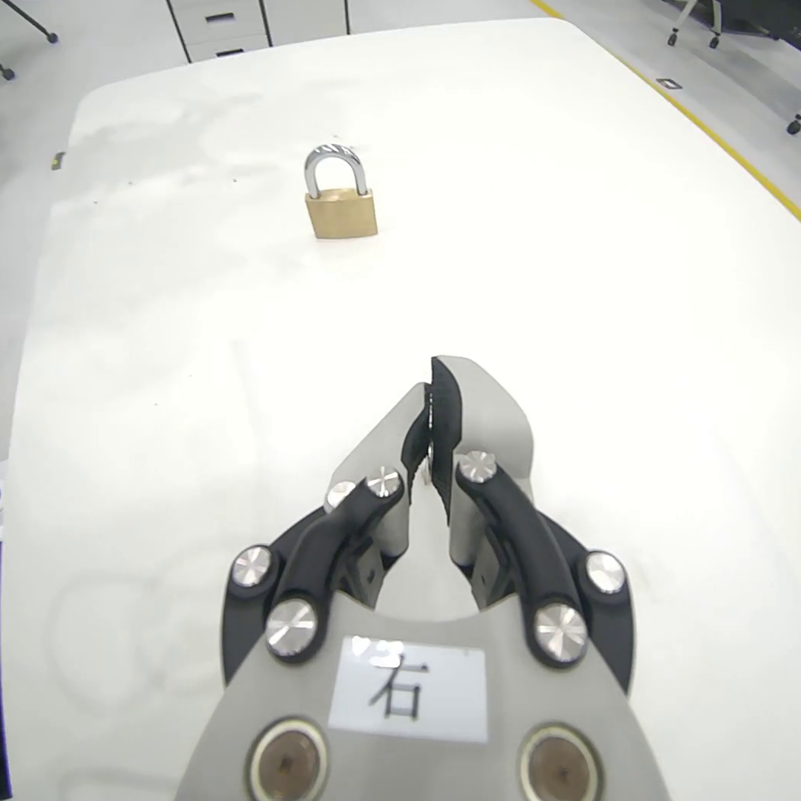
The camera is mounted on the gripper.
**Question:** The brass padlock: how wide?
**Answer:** around 4.0 cm

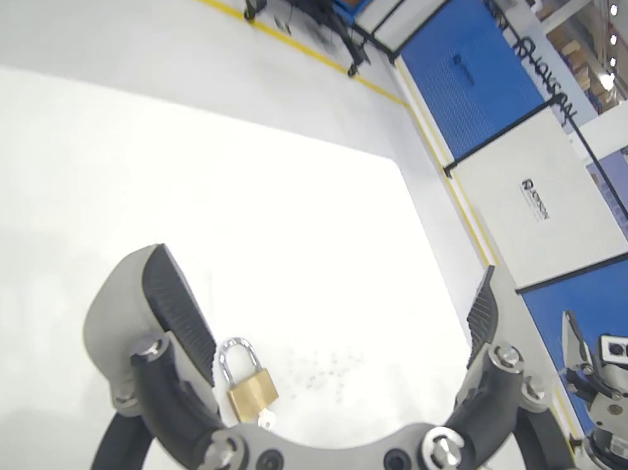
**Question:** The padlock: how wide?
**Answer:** around 3.7 cm

